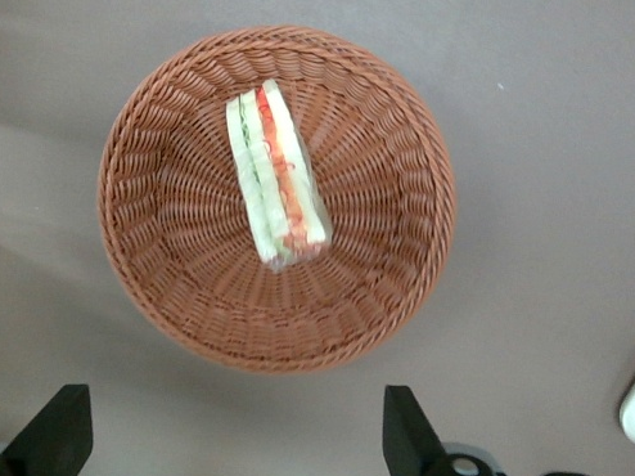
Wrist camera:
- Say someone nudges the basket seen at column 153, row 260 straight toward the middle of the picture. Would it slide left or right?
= right
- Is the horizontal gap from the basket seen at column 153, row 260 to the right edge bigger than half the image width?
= yes
